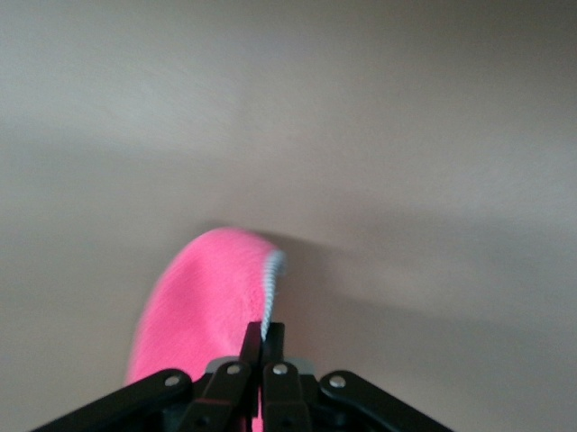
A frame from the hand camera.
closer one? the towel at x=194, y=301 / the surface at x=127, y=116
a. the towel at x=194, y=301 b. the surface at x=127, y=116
a. the towel at x=194, y=301
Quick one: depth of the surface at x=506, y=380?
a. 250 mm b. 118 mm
a. 250 mm
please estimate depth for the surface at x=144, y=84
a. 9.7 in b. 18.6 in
a. 9.7 in
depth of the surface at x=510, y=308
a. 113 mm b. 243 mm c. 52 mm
b. 243 mm
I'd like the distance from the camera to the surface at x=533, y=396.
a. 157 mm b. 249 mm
b. 249 mm
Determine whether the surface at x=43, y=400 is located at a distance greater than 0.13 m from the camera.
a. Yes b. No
a. Yes
